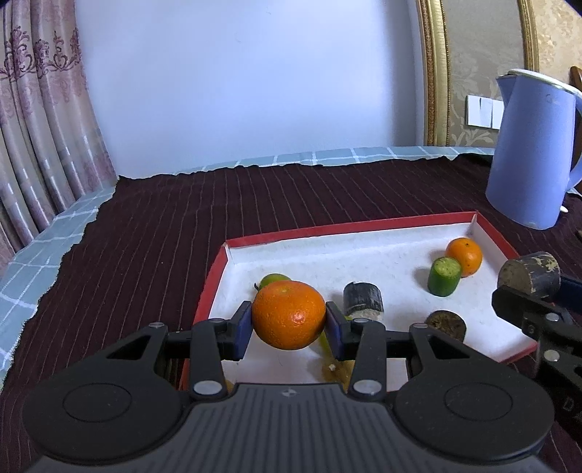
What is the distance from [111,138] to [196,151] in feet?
1.386

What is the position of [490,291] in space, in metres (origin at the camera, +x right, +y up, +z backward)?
(0.210, -0.051, -0.225)

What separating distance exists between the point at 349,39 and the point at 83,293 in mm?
875

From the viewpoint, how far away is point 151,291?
297mm

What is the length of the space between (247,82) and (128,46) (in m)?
0.507

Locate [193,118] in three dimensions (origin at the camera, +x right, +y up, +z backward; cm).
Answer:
(-33.1, 42.7, -83.5)

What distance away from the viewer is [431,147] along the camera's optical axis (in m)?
0.591

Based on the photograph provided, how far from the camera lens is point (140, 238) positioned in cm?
39.9

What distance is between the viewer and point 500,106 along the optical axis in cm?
53.9

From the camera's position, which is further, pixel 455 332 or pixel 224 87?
pixel 224 87

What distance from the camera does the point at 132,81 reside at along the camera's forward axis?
2.476 feet

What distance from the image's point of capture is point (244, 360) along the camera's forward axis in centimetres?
21.4

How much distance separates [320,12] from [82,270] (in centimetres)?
86.5

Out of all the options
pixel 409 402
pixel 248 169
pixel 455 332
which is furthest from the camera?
pixel 248 169

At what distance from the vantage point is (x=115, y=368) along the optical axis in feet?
0.198

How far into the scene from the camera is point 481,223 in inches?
10.86

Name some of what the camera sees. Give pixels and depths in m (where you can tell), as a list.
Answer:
- green tomato (275,279)
- tabletop (153,226): 0.426 m
- red-rimmed tray (218,277): 0.269 m

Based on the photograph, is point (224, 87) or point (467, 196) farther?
point (224, 87)
